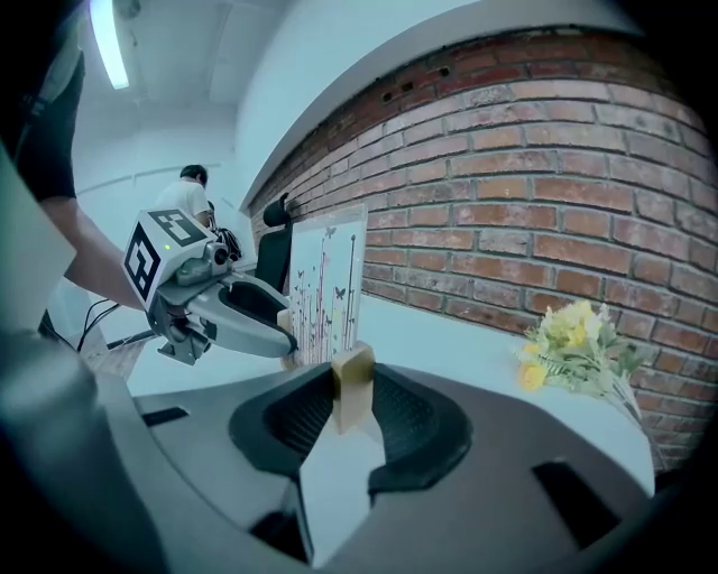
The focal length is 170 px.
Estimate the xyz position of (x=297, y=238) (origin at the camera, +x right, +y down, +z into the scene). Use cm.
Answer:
(-4.7, -3.6, 12.7)

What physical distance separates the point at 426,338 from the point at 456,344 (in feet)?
0.17

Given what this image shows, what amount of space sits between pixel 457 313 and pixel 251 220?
2.57 meters

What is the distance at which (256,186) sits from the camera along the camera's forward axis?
1.28m

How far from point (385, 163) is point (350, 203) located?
8.05 inches

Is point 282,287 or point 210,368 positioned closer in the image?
point 210,368

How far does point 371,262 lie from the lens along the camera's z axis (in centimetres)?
61.2

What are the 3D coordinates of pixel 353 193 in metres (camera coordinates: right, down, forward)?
(-0.012, -0.339, 0.592)

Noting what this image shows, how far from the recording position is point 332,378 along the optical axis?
0.10 meters

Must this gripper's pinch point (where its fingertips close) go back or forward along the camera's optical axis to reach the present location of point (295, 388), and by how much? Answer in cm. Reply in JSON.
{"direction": "back", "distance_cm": 3.6}

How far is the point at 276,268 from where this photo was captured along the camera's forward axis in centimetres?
87.3

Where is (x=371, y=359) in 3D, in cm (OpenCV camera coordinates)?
(1.0, 5.1, 10.9)

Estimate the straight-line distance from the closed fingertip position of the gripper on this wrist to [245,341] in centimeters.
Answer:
8.1

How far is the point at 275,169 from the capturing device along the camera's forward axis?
101.7 cm

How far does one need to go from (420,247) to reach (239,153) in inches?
96.25

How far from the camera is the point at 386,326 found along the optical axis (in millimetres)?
334

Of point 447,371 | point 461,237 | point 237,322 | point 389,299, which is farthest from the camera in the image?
point 389,299

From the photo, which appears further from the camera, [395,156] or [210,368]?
[395,156]

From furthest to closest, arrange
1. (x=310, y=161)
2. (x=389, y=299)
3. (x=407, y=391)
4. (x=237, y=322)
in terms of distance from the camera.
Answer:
(x=310, y=161)
(x=389, y=299)
(x=237, y=322)
(x=407, y=391)

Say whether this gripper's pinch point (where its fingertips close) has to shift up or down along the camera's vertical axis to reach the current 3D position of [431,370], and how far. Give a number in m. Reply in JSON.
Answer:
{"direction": "down", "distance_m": 0.069}

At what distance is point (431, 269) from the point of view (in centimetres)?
45.0

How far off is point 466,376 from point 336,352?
199 mm

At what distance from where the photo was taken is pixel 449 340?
0.887ft

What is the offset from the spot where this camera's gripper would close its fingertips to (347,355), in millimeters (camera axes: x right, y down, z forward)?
(1, -8, -6)

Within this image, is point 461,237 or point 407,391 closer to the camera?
point 407,391

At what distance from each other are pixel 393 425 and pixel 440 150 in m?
0.53

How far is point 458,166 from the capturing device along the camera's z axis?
0.32m
